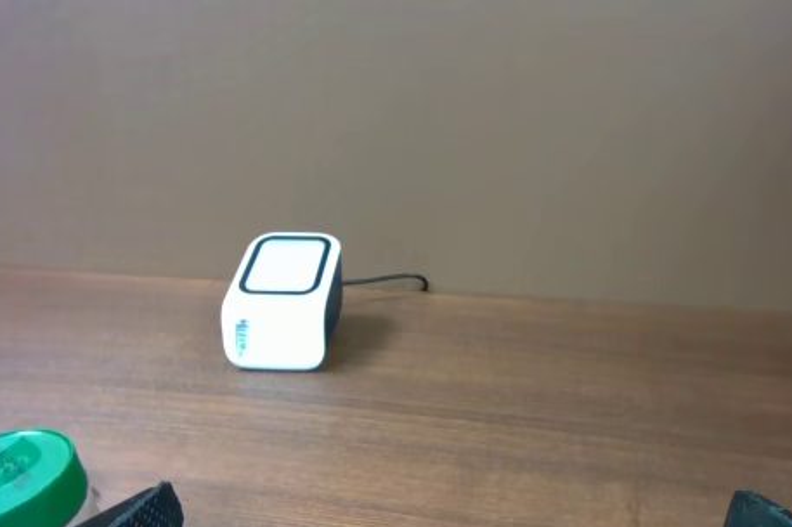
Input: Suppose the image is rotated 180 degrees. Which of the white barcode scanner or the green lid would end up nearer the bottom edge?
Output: the white barcode scanner
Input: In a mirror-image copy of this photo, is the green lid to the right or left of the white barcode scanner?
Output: right
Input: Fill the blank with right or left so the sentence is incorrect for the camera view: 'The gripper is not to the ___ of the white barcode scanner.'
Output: right
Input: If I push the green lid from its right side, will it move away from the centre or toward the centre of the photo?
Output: away from the centre
